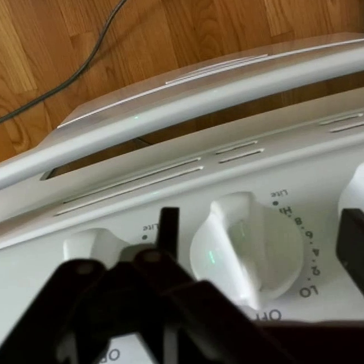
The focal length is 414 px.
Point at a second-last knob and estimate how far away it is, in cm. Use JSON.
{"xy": [243, 251], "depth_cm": 17.0}
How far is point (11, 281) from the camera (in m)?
0.22
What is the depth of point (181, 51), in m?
1.00
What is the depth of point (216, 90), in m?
0.26
